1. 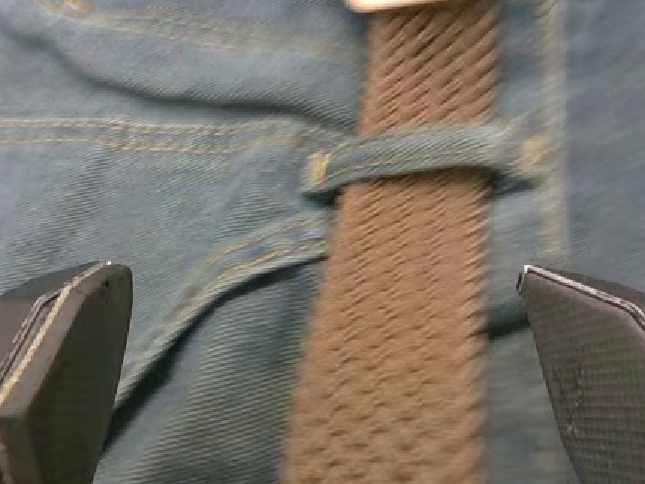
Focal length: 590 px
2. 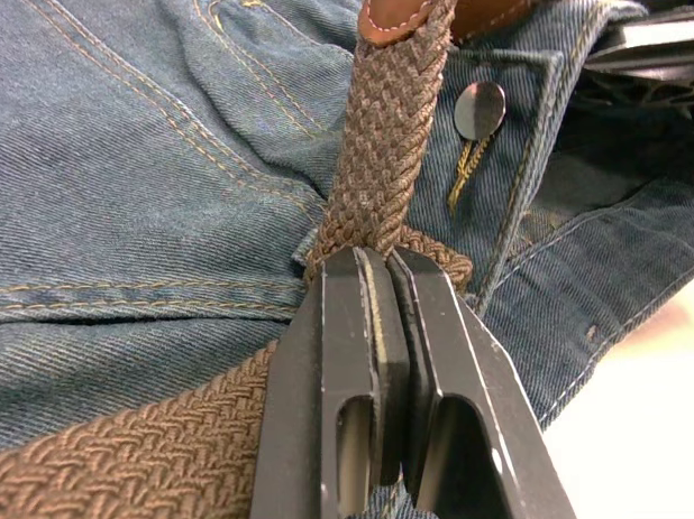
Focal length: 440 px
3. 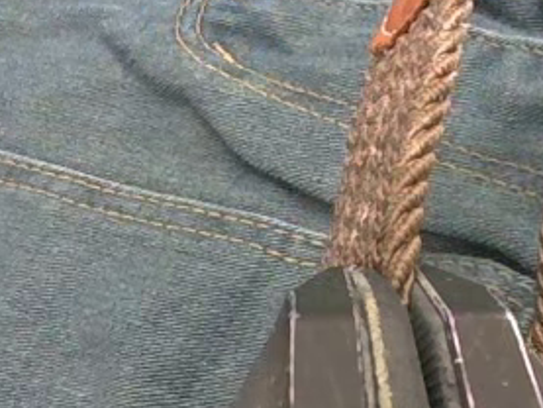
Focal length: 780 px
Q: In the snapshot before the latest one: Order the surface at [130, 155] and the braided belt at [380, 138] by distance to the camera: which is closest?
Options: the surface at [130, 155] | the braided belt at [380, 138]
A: the braided belt at [380, 138]
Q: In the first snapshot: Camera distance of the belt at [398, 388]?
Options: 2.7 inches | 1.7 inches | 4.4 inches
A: 4.4 inches
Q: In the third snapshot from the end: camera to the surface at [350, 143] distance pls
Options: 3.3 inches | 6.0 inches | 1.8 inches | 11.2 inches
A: 6.0 inches
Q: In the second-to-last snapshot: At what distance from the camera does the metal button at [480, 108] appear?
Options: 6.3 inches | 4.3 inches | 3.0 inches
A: 4.3 inches
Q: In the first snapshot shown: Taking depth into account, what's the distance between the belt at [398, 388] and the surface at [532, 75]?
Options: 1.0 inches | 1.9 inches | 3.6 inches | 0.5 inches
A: 3.6 inches
